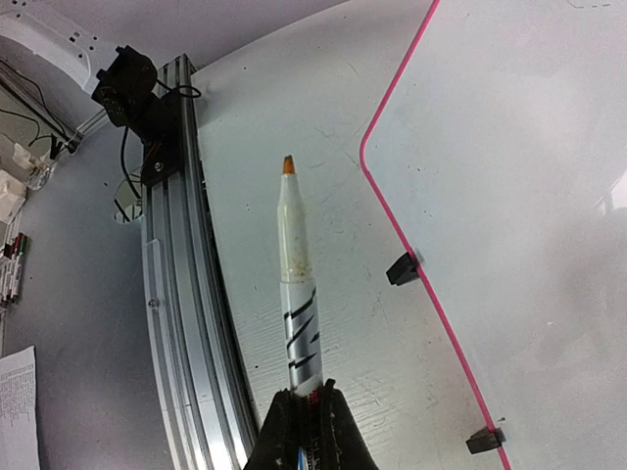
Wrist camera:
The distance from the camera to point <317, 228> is 35 centimeters.
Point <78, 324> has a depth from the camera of 40 centimeters.
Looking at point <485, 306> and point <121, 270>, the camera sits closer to point <485, 306>.
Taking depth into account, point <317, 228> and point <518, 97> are 23 centimeters apart.
